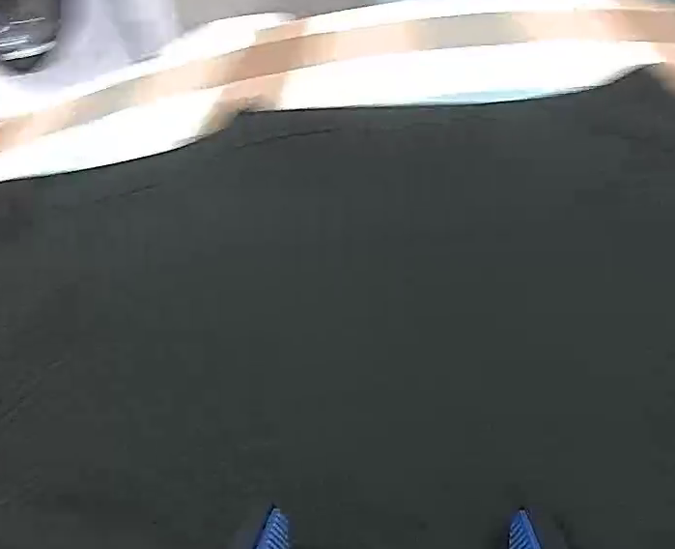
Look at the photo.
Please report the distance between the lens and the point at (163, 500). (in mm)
147 mm
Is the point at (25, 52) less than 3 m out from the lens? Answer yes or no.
yes
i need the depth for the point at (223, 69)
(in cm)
41.5 cm
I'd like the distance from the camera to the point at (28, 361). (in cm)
20.5 cm
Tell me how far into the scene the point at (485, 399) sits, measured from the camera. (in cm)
14.7 cm
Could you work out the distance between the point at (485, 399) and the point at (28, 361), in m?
0.169 m
